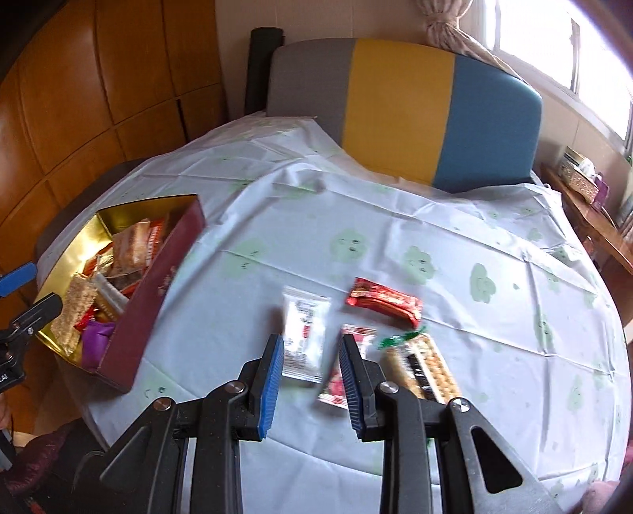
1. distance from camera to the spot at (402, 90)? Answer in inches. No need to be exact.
I'd say 24 in.
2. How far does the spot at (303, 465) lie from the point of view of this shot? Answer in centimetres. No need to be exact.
It's 15 cm away.
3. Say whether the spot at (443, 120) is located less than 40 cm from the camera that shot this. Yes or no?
no
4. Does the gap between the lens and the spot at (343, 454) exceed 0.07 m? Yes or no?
yes
